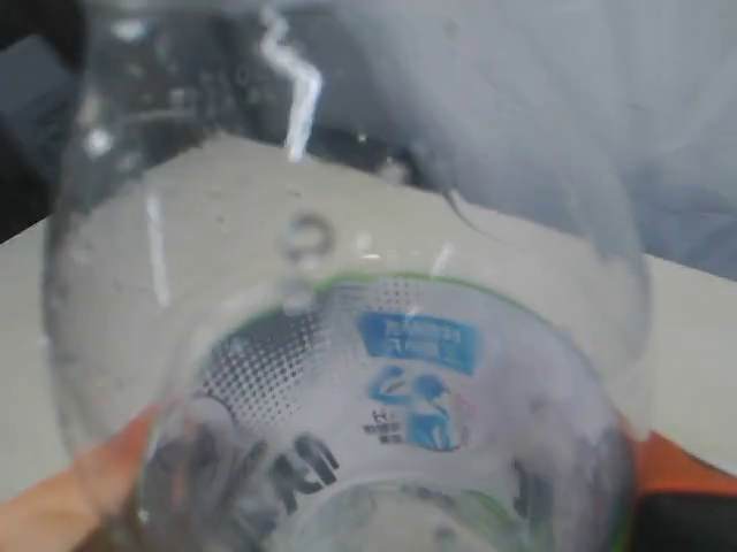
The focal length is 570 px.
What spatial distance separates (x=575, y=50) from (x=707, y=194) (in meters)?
0.159

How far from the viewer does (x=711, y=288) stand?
1.398ft

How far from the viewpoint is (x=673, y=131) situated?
1.461 feet

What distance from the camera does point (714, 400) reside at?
1.184ft

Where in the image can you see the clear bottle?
(380, 380)

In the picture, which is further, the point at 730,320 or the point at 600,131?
the point at 600,131

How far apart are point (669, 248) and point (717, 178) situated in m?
0.087

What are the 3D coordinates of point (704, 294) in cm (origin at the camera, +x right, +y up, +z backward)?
(24.9, -3.2, -42.3)

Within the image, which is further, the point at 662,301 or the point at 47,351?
the point at 47,351

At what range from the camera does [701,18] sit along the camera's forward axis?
15.03 inches

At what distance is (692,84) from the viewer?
414mm

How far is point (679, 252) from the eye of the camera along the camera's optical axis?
1.676 ft

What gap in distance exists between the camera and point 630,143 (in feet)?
1.555

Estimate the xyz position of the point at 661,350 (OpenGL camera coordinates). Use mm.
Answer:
(203, -68, -395)

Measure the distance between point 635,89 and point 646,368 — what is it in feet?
0.698

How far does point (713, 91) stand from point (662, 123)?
1.73 inches

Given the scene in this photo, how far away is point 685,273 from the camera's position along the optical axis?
0.441 meters

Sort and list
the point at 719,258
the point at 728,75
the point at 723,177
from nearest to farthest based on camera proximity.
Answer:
the point at 728,75 < the point at 723,177 < the point at 719,258
